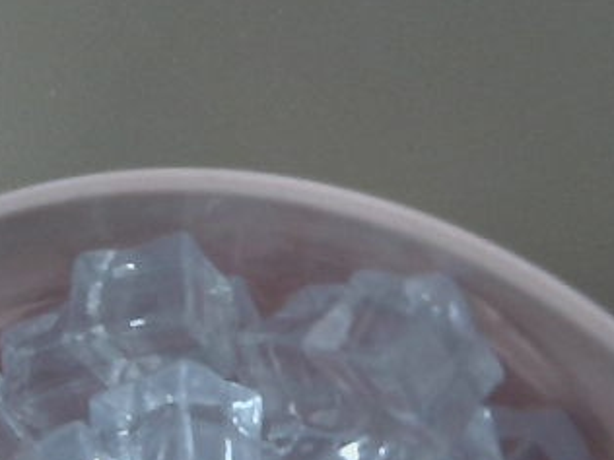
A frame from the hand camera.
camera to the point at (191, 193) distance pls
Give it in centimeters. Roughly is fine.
Looks like 17 cm.
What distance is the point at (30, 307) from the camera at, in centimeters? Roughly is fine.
I'd estimate 17 cm.
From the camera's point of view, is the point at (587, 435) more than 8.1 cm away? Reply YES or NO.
YES
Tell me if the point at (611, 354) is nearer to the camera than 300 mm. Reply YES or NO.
YES
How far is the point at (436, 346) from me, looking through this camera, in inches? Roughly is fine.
That's 6 in.
